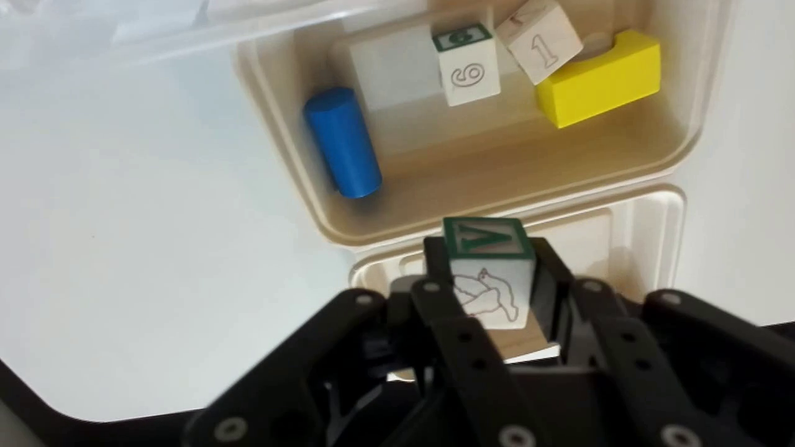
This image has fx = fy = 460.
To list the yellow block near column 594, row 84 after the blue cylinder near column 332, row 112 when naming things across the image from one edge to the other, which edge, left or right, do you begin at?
left
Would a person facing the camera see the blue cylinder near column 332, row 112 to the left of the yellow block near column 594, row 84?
no
